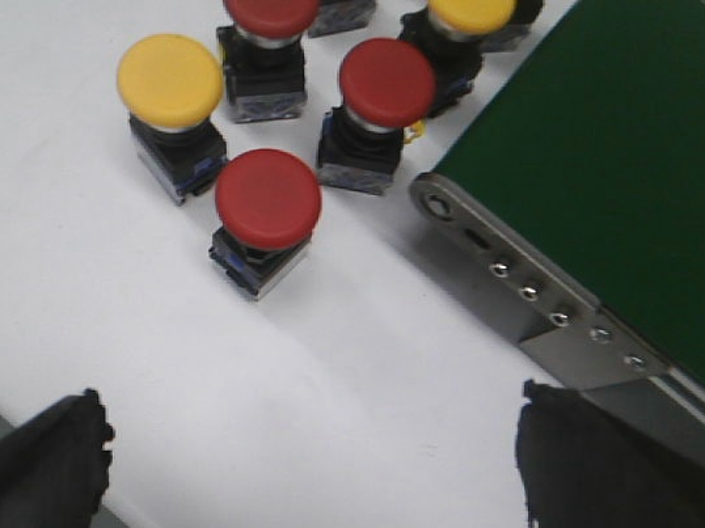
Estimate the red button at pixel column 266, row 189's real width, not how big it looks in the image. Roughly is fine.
4 centimeters
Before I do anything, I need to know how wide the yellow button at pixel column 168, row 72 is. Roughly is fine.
4 centimeters
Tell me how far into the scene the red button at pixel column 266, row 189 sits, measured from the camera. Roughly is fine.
23 centimeters
